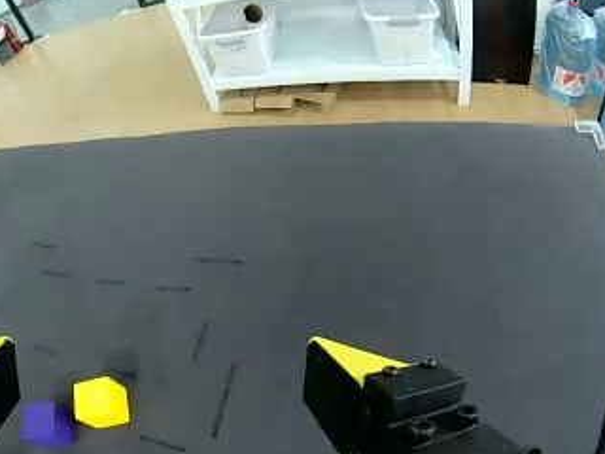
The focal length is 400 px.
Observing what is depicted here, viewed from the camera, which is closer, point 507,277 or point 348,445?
point 348,445

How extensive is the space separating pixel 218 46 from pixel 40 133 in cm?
146.8

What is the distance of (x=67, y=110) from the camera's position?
2.20 m

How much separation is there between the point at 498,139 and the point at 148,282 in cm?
38.0

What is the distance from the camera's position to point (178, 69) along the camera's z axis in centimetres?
219.0

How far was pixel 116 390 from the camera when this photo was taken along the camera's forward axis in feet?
0.83

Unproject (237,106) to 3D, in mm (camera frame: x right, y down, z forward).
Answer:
(-278, -539, 1725)

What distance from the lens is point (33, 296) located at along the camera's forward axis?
339 millimetres

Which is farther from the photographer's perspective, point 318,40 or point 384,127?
point 318,40

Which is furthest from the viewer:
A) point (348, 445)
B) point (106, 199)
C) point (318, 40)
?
point (318, 40)

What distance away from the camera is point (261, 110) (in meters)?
1.74

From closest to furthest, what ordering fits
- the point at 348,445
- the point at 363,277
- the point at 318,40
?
the point at 348,445
the point at 363,277
the point at 318,40

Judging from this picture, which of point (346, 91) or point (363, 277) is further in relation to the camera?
point (346, 91)

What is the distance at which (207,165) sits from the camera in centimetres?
42.4

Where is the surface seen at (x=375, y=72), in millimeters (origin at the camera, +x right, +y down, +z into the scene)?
(325, -604, 1529)

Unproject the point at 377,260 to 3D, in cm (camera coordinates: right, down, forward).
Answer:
(6.1, 2.7, 32.1)

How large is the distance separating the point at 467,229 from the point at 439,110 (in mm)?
1395

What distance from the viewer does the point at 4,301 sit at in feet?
1.11

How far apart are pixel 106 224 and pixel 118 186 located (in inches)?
2.26

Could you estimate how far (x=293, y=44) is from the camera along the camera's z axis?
1711 mm

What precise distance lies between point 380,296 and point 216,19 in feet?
5.70

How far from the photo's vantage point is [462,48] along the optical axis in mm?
1385

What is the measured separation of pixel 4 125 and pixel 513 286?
3235 mm
